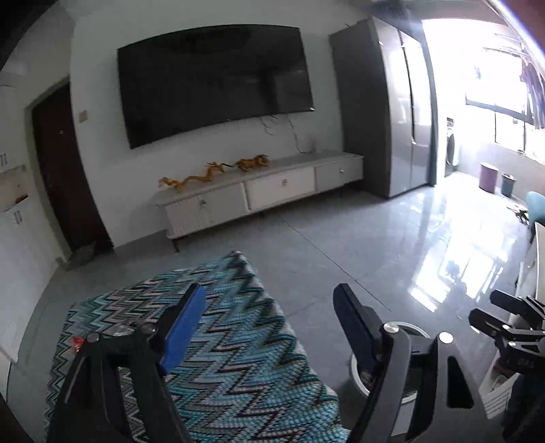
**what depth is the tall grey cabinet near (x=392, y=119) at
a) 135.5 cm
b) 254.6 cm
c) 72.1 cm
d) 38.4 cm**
a

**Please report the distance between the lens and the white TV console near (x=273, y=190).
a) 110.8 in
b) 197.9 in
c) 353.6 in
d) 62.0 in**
d

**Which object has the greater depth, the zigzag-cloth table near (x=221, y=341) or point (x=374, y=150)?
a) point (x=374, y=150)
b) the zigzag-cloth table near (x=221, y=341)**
a

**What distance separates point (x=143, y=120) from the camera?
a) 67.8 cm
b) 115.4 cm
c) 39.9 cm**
b

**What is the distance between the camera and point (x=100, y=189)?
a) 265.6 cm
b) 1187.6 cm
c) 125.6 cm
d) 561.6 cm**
c

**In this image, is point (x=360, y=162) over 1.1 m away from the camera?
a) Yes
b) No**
a

